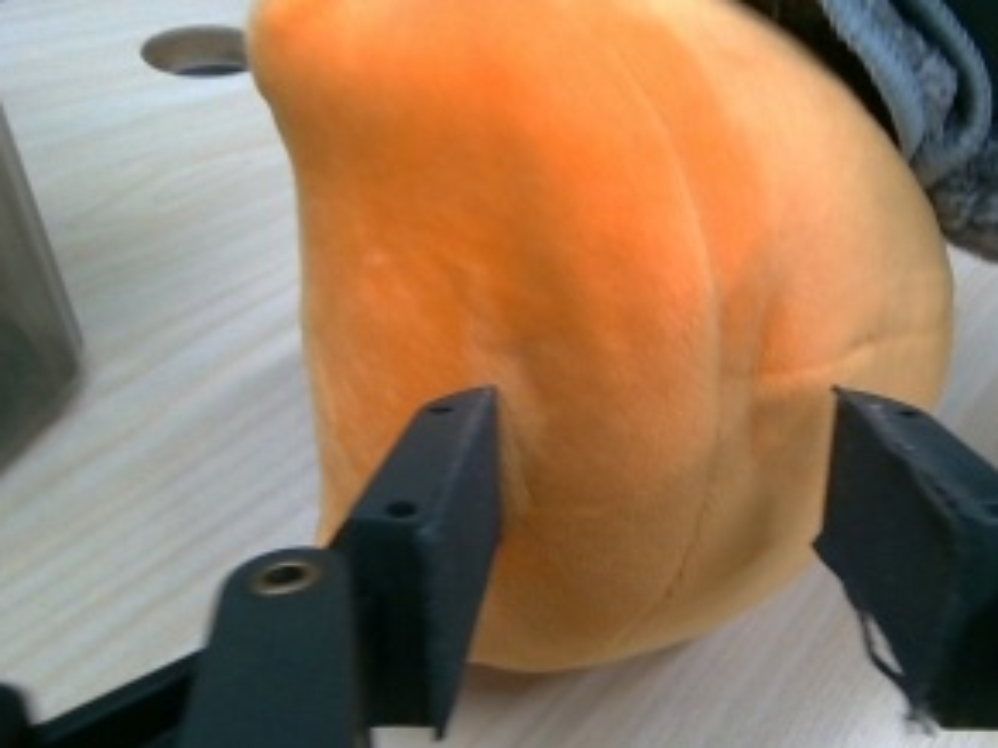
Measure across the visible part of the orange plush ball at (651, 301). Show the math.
True size ≈ 11.3 cm
Endpoints: (307, 350), (946, 260)
Size in the image = √((946 − 307)² + (350 − 260)²) = 645 px
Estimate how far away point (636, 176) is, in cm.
10.9
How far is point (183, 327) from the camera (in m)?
0.21
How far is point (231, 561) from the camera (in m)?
0.16
